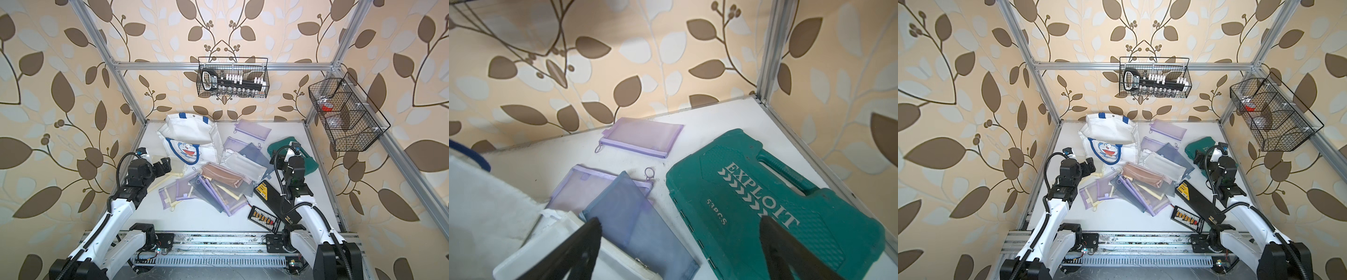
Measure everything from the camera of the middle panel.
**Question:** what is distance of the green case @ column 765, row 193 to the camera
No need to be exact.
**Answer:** 0.24 meters

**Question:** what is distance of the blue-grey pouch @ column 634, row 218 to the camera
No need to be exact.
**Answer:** 0.28 meters

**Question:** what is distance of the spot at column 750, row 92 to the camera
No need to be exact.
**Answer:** 0.55 meters

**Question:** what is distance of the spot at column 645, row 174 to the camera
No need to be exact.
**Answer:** 0.36 meters

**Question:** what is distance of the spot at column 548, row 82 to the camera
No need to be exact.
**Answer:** 0.43 meters

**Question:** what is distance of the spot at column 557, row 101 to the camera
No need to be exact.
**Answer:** 0.46 meters

